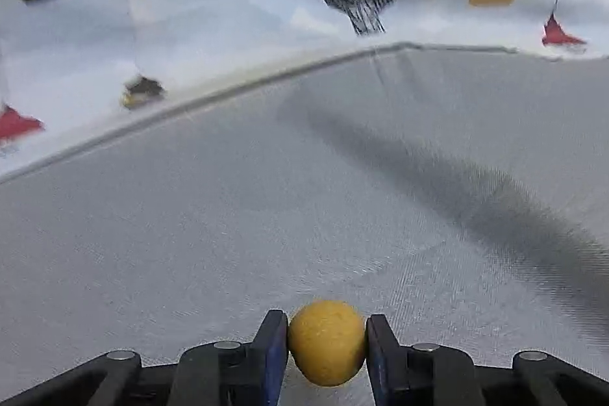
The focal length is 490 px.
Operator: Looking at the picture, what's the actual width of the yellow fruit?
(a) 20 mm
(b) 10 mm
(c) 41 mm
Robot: a
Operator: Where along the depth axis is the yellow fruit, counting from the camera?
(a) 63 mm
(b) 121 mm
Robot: b
